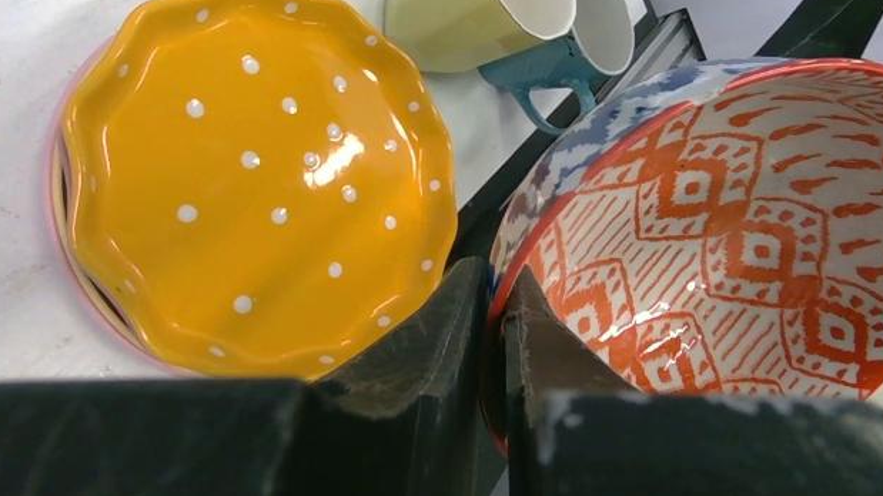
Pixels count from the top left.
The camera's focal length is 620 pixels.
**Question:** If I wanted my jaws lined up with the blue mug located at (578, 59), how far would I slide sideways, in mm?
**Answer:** Right: 42 millimeters

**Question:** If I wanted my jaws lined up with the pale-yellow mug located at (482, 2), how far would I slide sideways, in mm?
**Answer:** Left: 18 millimeters

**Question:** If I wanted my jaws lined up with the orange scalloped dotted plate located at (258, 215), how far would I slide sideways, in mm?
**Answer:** Left: 118 millimeters

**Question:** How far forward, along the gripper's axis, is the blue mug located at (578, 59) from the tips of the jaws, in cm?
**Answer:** ~25.8 centimeters

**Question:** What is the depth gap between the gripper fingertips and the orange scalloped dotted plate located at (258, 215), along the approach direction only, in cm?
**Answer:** ~9.6 centimeters

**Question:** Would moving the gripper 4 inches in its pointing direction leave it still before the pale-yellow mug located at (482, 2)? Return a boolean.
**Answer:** True

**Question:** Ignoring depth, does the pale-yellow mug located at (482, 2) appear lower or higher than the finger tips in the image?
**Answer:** Higher

